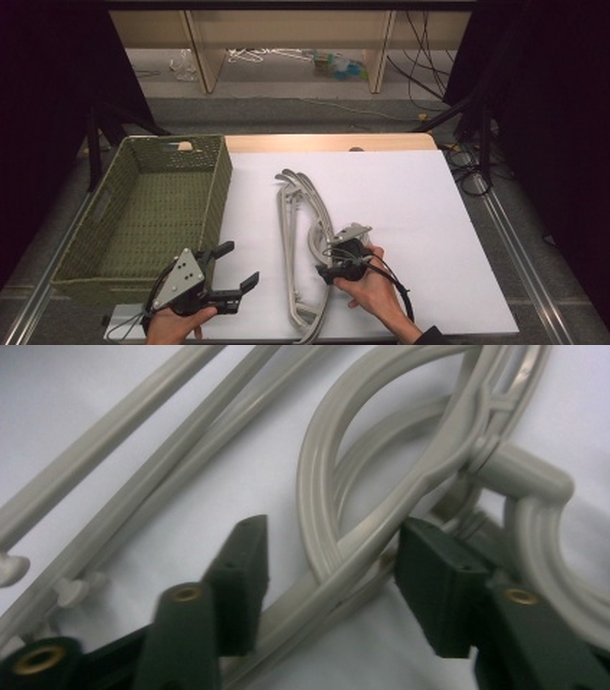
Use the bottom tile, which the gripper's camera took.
Distance (the surface at (272, 596), the surface at (140, 467)) (cm) = 8
the surface at (272, 596) observed depth (cm) = 12
the surface at (176, 406) observed depth (cm) = 16
camera depth of the surface at (605, 546) (cm) = 12
